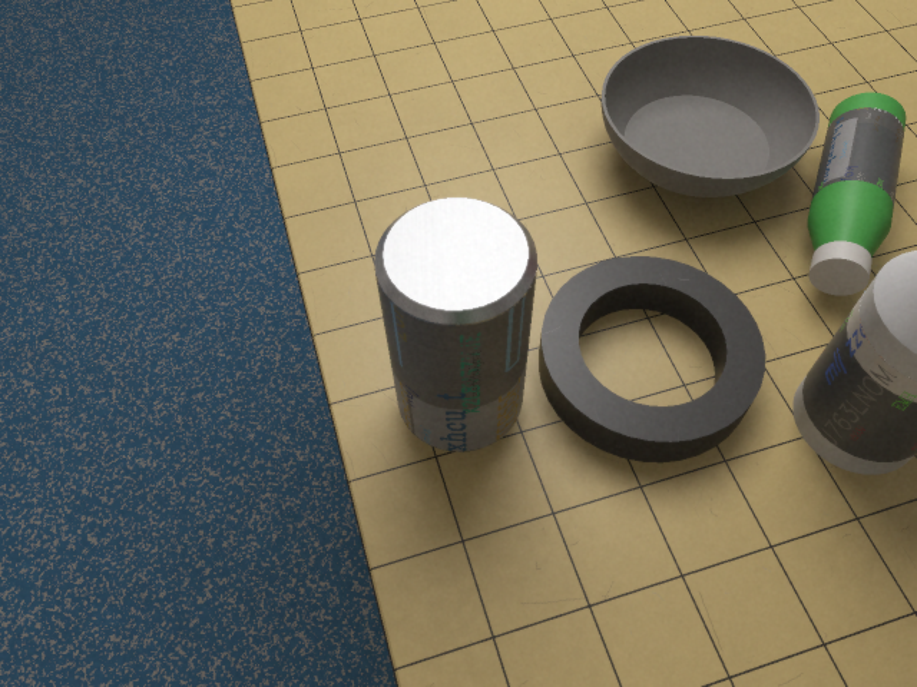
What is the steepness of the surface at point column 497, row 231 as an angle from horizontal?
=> Around 0°
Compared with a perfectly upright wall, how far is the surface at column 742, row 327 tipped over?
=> Around 90°
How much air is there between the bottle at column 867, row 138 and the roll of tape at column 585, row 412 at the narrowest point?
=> Around 1.9 inches
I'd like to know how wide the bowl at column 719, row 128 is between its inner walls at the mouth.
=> Around 5.0 inches
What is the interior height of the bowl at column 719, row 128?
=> Around 1.3 inches
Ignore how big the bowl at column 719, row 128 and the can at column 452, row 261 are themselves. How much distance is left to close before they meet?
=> Around 5.5 inches
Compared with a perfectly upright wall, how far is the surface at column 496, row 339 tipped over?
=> Around 0°
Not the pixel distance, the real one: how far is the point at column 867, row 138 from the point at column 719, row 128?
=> Around 3.6 inches
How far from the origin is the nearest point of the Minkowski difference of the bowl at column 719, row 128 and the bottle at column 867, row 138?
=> Around 0.5 inches
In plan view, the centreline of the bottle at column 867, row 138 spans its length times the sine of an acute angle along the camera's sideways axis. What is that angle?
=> Around 24°
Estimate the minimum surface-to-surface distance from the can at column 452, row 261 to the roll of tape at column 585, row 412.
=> Around 0.4 inches
